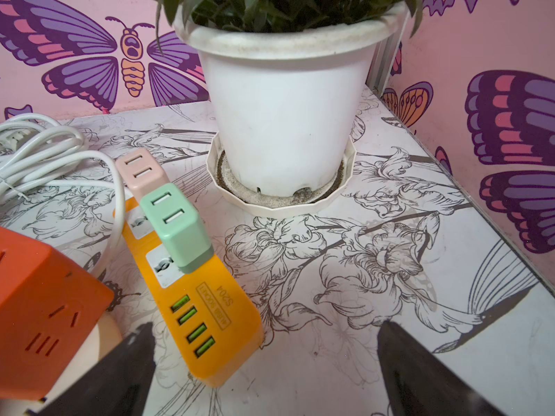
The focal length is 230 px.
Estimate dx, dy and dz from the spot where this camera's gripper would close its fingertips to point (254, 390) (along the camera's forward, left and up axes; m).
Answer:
(0.055, 0.011, -0.060)

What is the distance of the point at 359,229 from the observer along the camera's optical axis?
0.22m

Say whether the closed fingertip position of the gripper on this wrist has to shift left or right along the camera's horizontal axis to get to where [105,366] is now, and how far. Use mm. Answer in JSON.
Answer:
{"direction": "left", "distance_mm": 49}

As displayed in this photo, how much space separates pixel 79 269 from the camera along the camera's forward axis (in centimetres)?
12.9

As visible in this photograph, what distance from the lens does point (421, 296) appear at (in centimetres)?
18.6

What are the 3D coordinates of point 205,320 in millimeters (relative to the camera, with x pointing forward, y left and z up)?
(146, 46, -66)

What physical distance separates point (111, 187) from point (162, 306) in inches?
6.76

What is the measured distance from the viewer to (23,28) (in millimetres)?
296

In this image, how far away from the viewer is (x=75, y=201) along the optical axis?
9.67 inches

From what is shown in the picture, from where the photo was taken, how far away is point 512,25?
0.22 metres

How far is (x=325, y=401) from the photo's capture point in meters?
0.15

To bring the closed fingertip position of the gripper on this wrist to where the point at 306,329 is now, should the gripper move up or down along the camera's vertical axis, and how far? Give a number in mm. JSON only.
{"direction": "down", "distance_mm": 33}

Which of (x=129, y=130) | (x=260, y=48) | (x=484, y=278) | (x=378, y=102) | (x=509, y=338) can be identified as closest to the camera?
(x=260, y=48)

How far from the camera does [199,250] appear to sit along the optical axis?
153 mm

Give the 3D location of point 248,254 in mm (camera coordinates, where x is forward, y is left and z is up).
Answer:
(207, 26, -39)

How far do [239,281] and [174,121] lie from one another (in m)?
0.26

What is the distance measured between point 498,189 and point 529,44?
0.406 ft

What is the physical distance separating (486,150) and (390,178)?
0.10 metres

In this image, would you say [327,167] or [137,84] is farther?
[137,84]

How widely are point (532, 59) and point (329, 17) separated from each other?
0.20 metres

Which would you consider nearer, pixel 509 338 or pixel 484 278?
pixel 509 338

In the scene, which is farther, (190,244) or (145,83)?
(145,83)

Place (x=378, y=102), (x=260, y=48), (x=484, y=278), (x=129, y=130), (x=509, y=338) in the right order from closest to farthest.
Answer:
(x=260, y=48)
(x=509, y=338)
(x=484, y=278)
(x=129, y=130)
(x=378, y=102)

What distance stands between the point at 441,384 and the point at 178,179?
26.6 centimetres

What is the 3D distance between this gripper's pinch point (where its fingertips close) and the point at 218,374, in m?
0.06

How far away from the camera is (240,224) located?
0.23 m

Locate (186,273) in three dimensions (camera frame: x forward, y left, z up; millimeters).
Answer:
(161, 64, -42)
